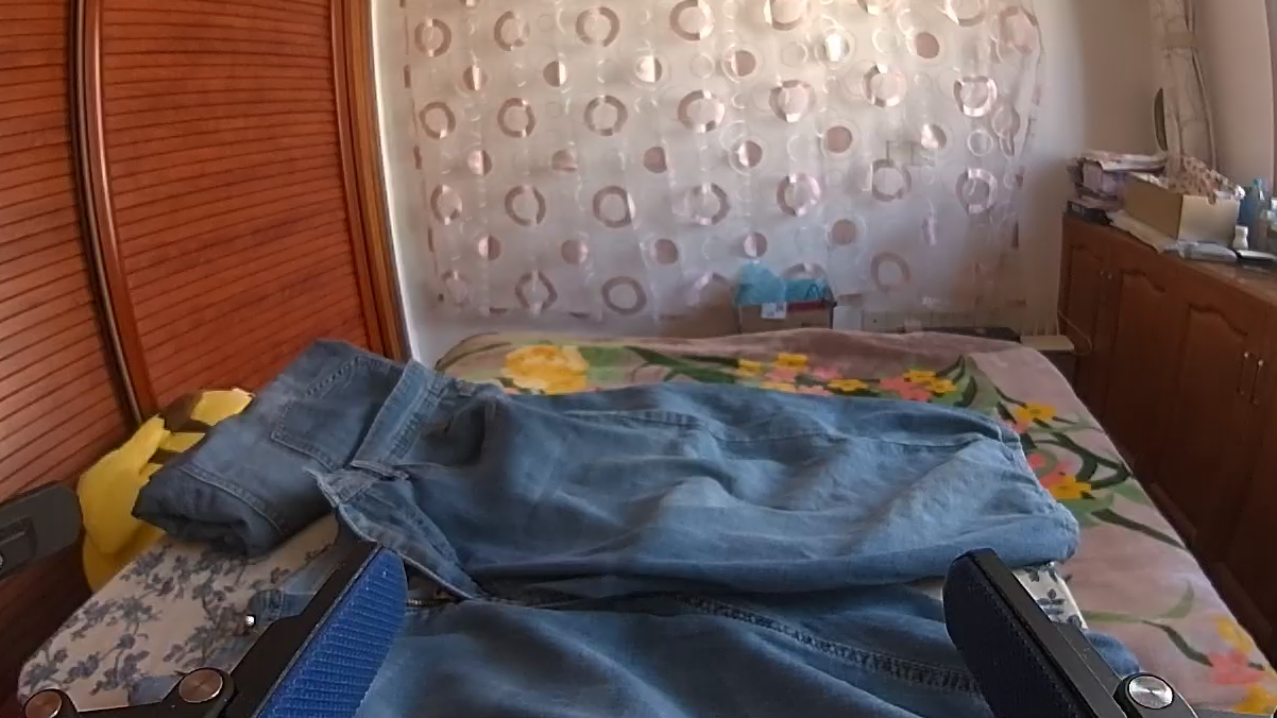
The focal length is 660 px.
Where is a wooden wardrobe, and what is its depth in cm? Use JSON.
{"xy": [151, 114], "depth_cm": 73.3}
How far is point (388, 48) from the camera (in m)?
2.083
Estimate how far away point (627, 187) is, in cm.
216.1
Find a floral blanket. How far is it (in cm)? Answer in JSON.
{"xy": [169, 612], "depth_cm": 33.3}
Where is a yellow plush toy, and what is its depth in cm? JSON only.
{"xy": [128, 473], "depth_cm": 61.6}
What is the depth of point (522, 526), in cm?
41.2
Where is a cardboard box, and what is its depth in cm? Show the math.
Location: (753, 314)
Edges: (739, 319), (832, 314)
Apparent size = √((832 − 739)² + (319 − 314)²) = 93 px
Actual size ≈ 29.9 cm
Depth = focal length × actual size / apparent size = 660 × 29.9 / 93 = 212.2 cm
